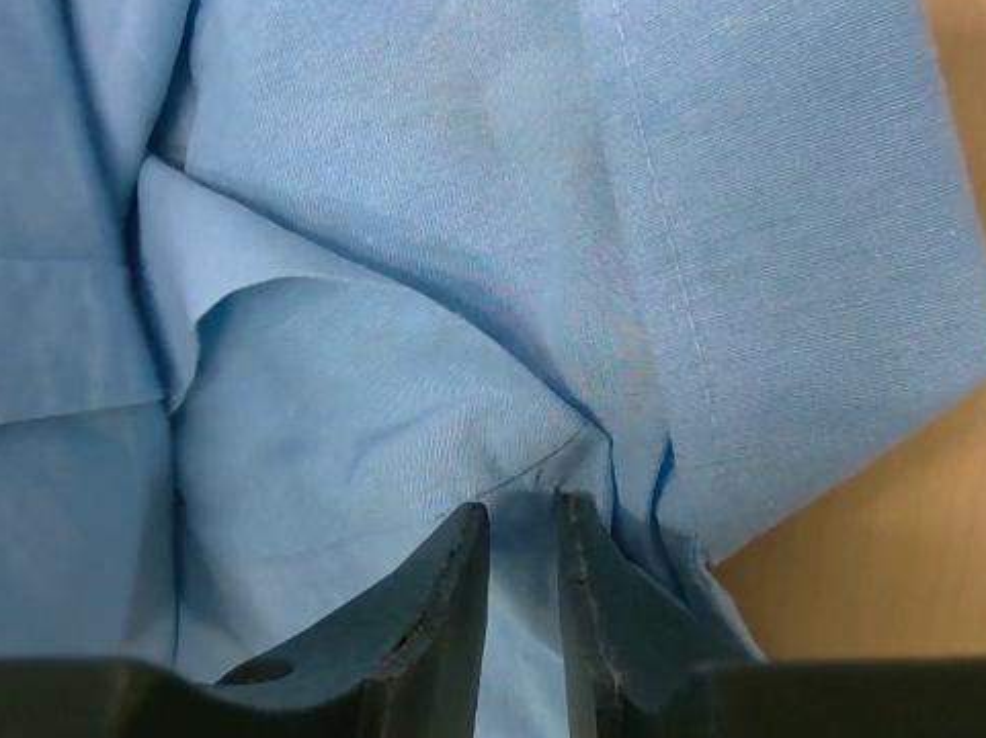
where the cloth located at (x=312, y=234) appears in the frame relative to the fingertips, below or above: above
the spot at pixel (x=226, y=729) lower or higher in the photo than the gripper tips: lower
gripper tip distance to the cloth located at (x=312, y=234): 6.7 centimeters
